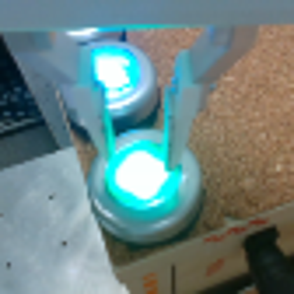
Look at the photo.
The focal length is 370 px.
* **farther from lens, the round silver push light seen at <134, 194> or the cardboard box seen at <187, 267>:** The cardboard box.
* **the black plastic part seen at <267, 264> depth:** 27.9 cm.
